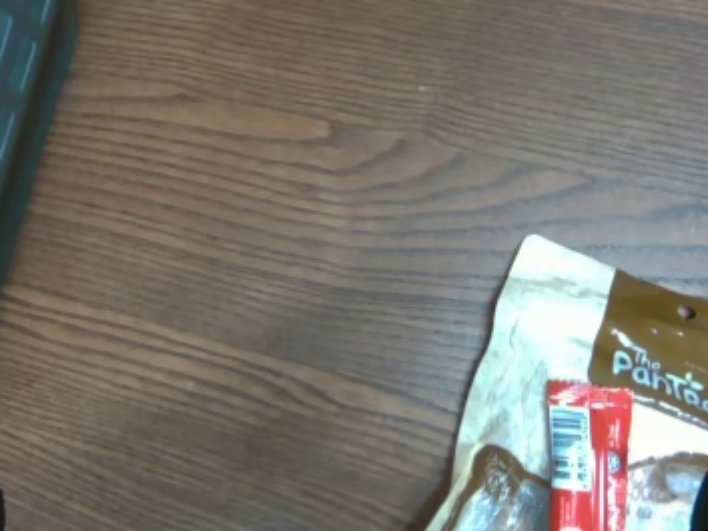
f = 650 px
* **tool tip to the red stick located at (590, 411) along axis (centimetres):** 14.0
* **the red stick lateral displacement from the jaws (centimetres; count right as positive):** +10.1
